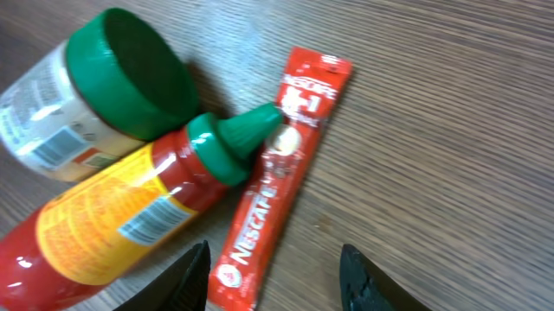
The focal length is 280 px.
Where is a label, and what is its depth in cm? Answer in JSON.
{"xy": [102, 224], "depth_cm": 13.4}
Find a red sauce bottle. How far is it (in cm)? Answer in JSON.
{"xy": [81, 240], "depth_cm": 13.5}
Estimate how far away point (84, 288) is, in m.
0.15
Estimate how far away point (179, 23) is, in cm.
18.6
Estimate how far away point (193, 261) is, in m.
0.08
